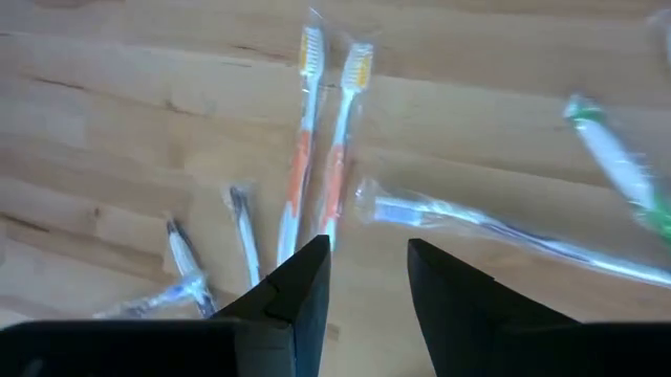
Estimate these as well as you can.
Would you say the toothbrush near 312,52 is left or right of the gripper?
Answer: left
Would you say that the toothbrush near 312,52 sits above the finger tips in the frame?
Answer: yes
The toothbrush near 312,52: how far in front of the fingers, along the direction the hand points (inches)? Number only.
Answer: 6.0
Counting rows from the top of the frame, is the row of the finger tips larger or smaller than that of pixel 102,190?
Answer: larger
